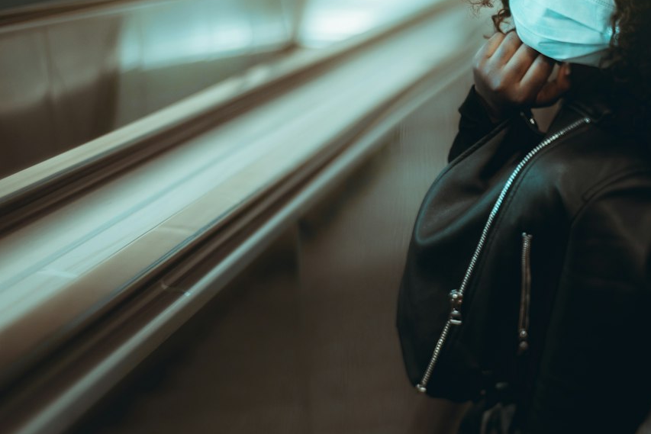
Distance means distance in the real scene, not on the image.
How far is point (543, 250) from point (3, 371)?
448mm

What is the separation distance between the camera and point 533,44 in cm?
76

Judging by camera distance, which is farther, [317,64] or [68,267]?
[317,64]

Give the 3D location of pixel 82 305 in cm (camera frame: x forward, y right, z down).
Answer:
(83, -20, 7)

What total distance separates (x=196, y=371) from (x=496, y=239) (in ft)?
1.32

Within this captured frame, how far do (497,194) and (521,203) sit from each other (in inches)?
1.0

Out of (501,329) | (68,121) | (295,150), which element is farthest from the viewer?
(68,121)

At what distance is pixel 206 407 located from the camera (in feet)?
3.56

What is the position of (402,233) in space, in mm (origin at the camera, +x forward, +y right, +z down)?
(1626, 138, 27)

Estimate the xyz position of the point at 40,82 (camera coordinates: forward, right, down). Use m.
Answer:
(1.95, -0.57, -0.28)

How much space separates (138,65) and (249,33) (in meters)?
1.33

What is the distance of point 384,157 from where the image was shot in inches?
68.0

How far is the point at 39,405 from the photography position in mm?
754

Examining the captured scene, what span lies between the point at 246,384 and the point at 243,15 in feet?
8.77

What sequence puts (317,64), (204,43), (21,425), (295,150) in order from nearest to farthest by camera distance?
(21,425), (295,150), (317,64), (204,43)

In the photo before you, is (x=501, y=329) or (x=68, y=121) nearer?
(x=501, y=329)

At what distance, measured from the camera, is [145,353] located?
91 cm

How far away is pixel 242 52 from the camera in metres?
3.49

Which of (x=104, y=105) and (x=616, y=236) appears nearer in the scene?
(x=616, y=236)

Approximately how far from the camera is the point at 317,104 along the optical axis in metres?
1.90

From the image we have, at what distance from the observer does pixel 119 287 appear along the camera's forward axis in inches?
35.1

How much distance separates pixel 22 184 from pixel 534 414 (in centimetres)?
66

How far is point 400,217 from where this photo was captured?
5.50 feet
